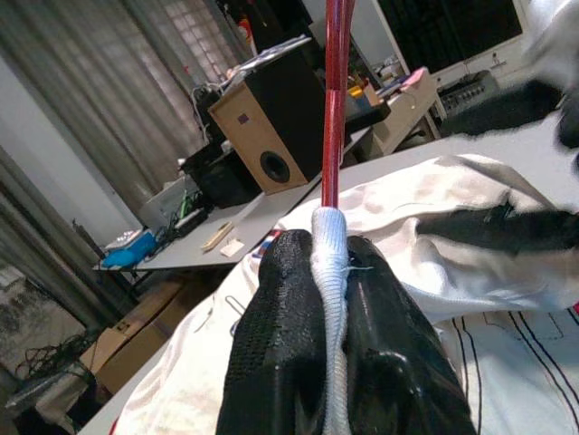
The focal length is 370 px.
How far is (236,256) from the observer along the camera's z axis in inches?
35.32

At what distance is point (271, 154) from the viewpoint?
111.2 cm

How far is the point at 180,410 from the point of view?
0.887 ft

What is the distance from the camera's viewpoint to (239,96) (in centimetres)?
102.4

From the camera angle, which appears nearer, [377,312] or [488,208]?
[377,312]

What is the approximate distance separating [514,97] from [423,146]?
2.089 feet

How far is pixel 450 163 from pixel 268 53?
896 millimetres

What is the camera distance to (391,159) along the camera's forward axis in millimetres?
863

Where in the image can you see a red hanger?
[335, 99]

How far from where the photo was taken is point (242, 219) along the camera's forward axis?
114.7cm

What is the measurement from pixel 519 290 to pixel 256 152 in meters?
1.01

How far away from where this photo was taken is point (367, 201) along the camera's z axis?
0.940 ft

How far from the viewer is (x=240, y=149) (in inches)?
46.49

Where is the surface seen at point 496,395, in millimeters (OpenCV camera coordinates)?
(101, 87, 179)

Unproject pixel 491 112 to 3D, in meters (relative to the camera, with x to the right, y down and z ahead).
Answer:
(0.117, -0.062, 0.213)

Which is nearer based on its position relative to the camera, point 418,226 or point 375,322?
point 375,322

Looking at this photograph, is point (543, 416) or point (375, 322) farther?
point (543, 416)
